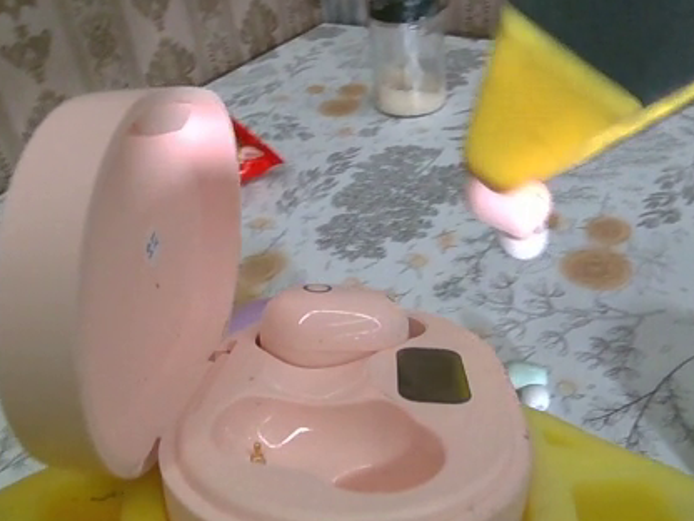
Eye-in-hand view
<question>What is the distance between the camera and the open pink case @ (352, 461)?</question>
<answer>about 0.068m</answer>
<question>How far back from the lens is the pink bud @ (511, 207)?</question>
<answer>about 0.153m</answer>
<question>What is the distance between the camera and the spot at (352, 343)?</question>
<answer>about 0.084m</answer>
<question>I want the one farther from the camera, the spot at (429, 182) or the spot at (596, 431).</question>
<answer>the spot at (429, 182)</answer>
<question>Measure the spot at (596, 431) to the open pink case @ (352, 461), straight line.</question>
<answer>about 0.257m</answer>
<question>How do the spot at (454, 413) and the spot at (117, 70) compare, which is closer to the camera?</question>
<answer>the spot at (454, 413)</answer>
